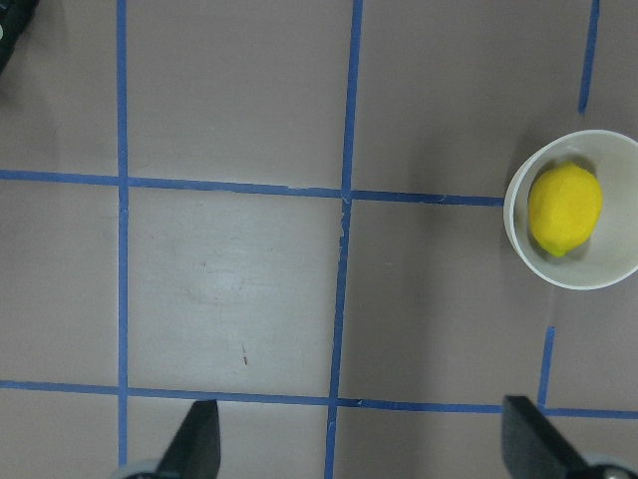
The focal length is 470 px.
**Point to a bowl.**
(618, 274)

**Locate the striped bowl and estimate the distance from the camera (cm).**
No striped bowl in view

